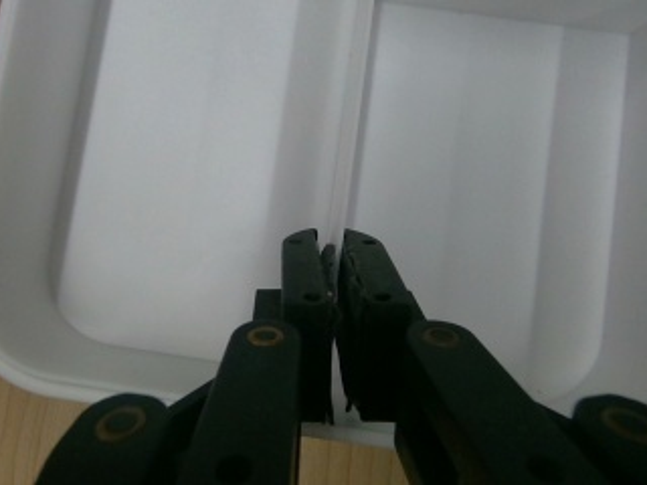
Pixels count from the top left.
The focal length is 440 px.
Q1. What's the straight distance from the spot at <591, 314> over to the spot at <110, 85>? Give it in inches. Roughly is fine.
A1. 9 in.

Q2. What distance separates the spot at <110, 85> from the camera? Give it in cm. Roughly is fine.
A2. 18 cm.

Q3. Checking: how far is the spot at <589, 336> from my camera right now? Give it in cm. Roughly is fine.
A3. 19 cm.

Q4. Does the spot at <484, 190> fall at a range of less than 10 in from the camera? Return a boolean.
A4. True

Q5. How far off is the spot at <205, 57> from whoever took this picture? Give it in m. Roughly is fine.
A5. 0.18 m.

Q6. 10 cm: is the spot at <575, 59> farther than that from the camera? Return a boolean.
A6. True

